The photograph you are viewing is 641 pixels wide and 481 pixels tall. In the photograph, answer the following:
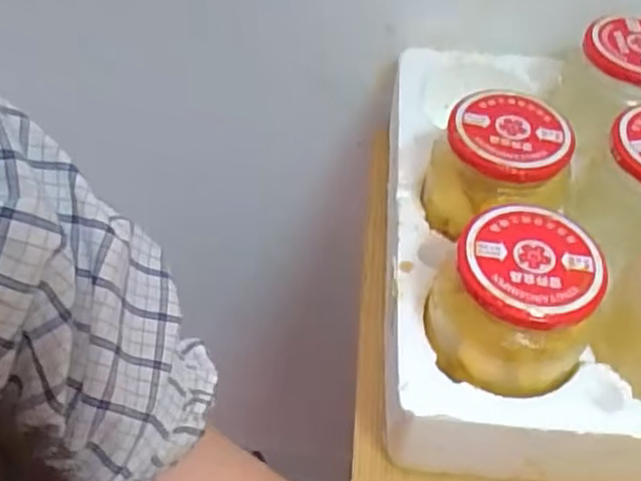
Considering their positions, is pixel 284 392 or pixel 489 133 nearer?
pixel 489 133

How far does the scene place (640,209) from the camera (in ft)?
1.274

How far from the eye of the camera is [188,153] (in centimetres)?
56.6

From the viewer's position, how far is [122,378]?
9.02 inches

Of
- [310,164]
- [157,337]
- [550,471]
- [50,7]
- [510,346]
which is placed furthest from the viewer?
[310,164]

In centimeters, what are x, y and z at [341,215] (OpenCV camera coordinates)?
(1.9, -2.2, 60.9)

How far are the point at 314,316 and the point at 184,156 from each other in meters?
0.207

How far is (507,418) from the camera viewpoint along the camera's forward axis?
343 mm

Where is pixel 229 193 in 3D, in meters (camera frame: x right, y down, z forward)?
(-0.078, -0.040, 0.605)

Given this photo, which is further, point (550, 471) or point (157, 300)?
point (550, 471)

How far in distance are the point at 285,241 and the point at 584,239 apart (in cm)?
33.7

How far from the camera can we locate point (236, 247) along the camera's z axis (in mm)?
642

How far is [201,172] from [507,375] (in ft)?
1.076

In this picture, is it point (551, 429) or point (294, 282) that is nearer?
point (551, 429)

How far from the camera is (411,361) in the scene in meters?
0.365

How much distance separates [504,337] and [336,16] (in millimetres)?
244

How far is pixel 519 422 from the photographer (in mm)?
343

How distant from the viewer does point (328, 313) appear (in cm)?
67.6

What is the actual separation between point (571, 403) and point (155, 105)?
0.355 metres

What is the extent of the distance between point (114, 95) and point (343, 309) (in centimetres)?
28.8

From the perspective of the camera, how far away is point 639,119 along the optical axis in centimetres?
39.7

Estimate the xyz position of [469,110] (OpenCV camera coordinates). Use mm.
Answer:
(85, -74, 397)

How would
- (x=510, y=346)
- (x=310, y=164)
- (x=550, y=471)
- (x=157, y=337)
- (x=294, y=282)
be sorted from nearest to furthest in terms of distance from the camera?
(x=157, y=337)
(x=510, y=346)
(x=550, y=471)
(x=310, y=164)
(x=294, y=282)
